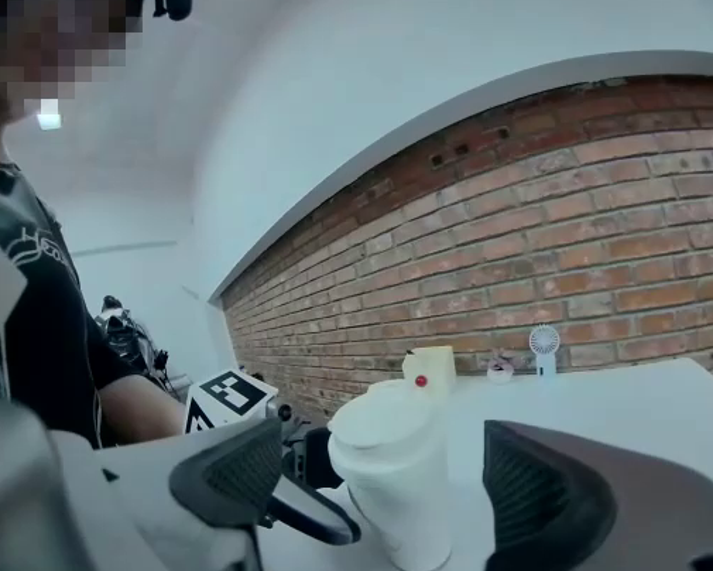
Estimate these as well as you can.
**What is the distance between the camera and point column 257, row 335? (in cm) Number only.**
147.4

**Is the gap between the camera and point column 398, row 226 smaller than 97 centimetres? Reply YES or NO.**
YES

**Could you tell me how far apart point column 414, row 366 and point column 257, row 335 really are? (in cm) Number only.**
131.8

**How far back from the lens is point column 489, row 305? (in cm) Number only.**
47.6

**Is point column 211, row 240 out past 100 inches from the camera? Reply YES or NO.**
NO

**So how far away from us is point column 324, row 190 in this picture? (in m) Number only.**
0.704

